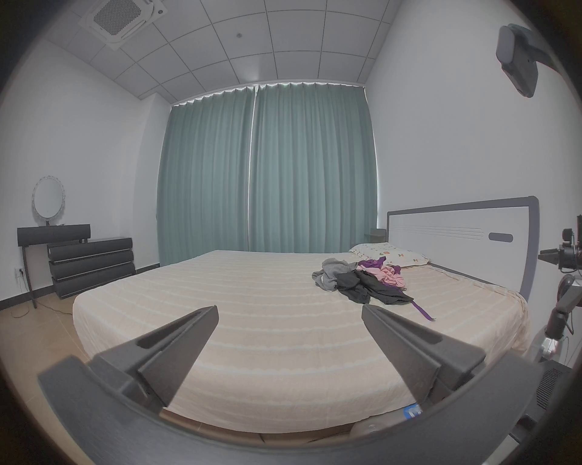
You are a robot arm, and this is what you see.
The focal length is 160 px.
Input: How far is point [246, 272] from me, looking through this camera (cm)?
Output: 95.1 cm, roughly.
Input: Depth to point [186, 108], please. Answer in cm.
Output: Approximately 193.9 cm.
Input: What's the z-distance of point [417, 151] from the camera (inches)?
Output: It's 40.9 in away.
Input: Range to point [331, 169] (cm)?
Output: The depth is 191.0 cm.
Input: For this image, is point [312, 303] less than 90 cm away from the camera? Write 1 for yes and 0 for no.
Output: 1
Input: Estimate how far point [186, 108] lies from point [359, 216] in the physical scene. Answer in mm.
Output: Somewhere around 3304 mm.
